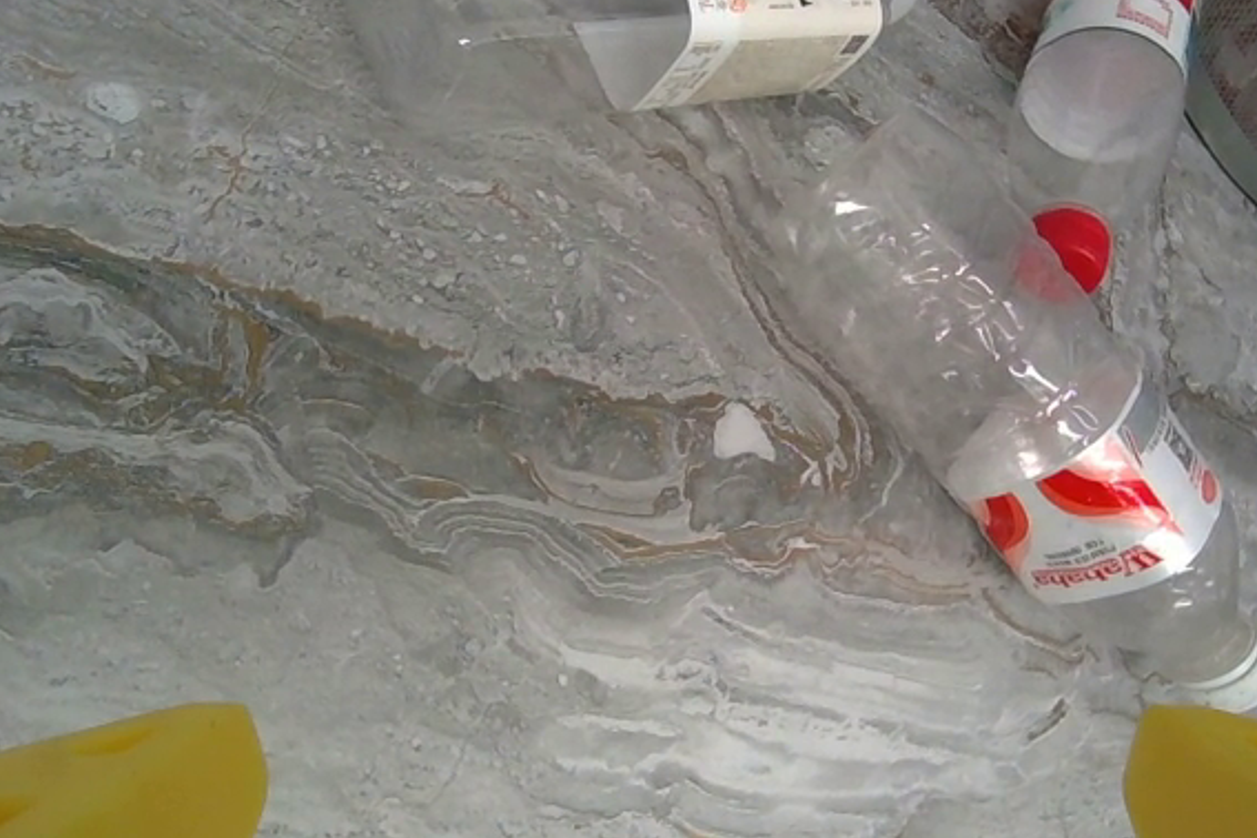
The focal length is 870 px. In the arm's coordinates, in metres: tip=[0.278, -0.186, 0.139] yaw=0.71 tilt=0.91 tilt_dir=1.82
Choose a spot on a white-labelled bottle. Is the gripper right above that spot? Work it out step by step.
White-labelled bottle: at (914, 276)
Going straight down, the gripper lands at: (415, 742)
Error right in the image: about 0.111 m
Error up in the image: about 0.123 m
Image right, in the arm's axes = (cos(yaw), sin(yaw)) = (cos(0.71), sin(0.71)) = (0.758, 0.652)
Image up, in the arm's axes = (-sin(yaw), cos(yaw)) = (-0.652, 0.758)
Move = error right * image right + error up * image up = 0.111 * (0.758, 0.652) + 0.123 * (-0.652, 0.758) = (0.004, 0.166) m
Goal = tip + move = (0.278, -0.186) + (0.004, 0.166) = (0.282, -0.020) m
Distance to move = sqrt(0.004^2 + 0.166^2) = 0.166 m
Lined up (within 0.02 m)? 0.166 >= 0.02, so no
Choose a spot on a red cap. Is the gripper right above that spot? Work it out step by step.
Red cap: at (1076, 231)
Going straight down, the gripper lands at: (415, 742)
Error right in the image: about 0.198 m
Error up in the image: about 0.167 m
Image right, in the arm's axes = (cos(yaw), sin(yaw)) = (cos(0.71), sin(0.71)) = (0.758, 0.652)
Image up, in the arm's axes = (-sin(yaw), cos(yaw)) = (-0.652, 0.758)
Move = error right * image right + error up * image up = 0.198 * (0.758, 0.652) + 0.167 * (-0.652, 0.758) = (0.041, 0.256) m
Goal = tip + move = (0.278, -0.186) + (0.041, 0.256) = (0.319, 0.070) m
Distance to move = sqrt(0.041^2 + 0.256^2) = 0.259 m
Lined up (within 0.02 m)? 0.259 >= 0.02, so no
